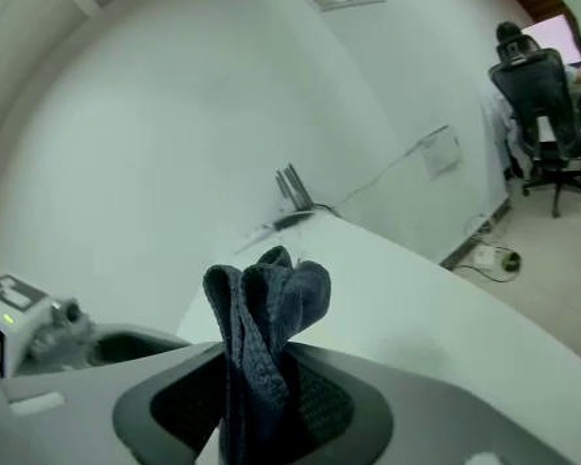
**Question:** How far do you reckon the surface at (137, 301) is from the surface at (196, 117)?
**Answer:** about 118.0 cm

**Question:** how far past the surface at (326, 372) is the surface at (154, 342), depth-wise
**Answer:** about 7.7 cm

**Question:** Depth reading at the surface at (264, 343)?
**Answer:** about 8.2 cm

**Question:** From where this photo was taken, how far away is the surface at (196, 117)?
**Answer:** about 87.5 cm

